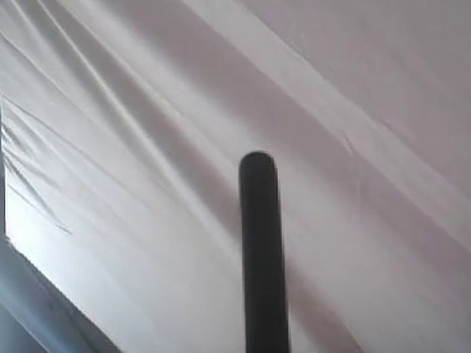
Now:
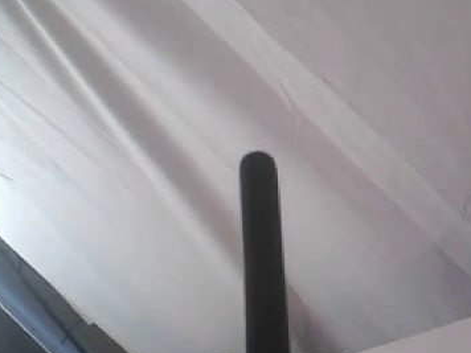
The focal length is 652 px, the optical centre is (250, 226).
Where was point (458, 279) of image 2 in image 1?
out of view
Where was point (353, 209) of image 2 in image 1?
[419, 255]
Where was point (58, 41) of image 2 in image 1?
[122, 98]
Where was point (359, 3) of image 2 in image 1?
[424, 47]
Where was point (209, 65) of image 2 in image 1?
[270, 114]
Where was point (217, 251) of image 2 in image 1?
hidden
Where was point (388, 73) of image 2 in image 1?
[455, 115]
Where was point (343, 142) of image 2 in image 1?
[408, 186]
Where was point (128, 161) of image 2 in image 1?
[187, 212]
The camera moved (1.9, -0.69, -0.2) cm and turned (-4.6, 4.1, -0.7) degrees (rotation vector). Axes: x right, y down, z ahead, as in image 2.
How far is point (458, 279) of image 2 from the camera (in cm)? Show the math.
Match in image 1: out of view, so can't triangulate
Estimated depth: about 76.0 cm
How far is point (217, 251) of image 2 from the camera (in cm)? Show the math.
Match in image 1: hidden, so can't triangulate
Estimated depth: about 115.2 cm
